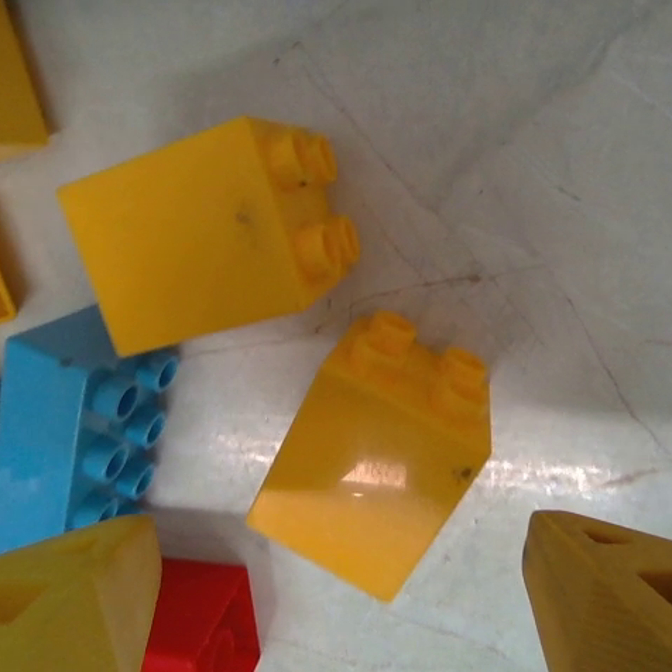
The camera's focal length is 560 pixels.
- Is a red brick visible?
- yes
